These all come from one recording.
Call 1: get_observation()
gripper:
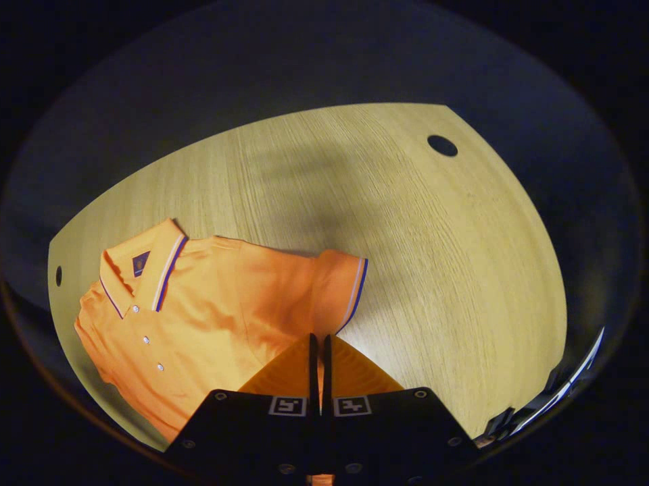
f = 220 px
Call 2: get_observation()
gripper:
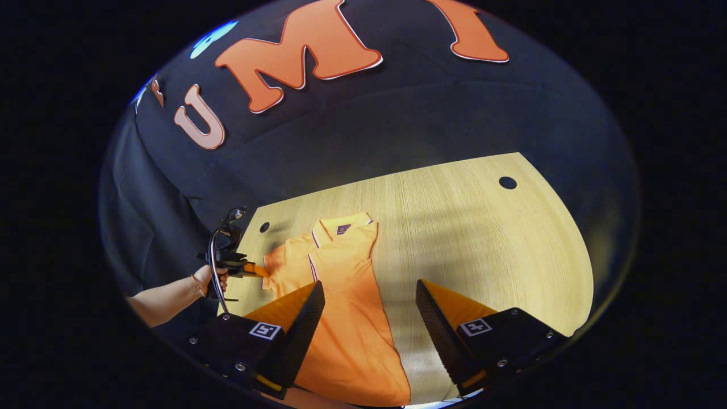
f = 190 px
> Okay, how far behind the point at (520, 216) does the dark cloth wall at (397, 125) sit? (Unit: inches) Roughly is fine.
4 inches
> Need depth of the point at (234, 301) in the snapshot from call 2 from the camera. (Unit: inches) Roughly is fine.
16 inches
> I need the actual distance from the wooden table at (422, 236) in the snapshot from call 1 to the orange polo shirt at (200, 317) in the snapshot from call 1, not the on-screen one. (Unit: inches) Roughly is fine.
10 inches
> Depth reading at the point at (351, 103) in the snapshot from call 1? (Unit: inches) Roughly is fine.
12 inches
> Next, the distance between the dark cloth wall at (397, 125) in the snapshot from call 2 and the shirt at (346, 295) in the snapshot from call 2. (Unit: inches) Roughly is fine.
18 inches
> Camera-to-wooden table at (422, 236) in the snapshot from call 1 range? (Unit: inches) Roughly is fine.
9 inches
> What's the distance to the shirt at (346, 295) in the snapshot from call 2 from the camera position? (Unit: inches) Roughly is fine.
13 inches
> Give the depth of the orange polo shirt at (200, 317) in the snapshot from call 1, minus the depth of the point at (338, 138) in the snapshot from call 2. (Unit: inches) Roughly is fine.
-11 inches
